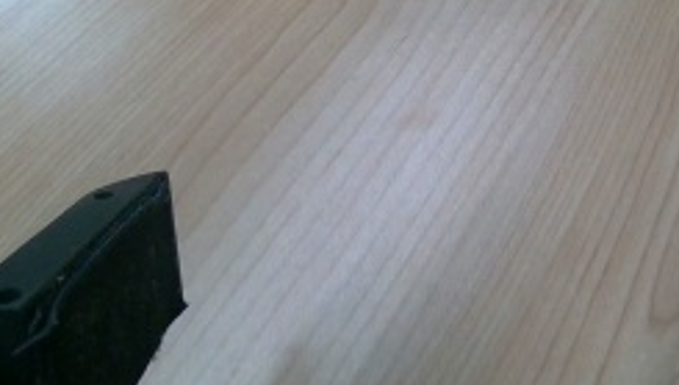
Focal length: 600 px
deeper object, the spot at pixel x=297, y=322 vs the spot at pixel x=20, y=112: The spot at pixel x=20, y=112
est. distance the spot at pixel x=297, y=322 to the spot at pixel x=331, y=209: 3.0 centimetres
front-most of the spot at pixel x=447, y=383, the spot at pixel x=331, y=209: The spot at pixel x=447, y=383
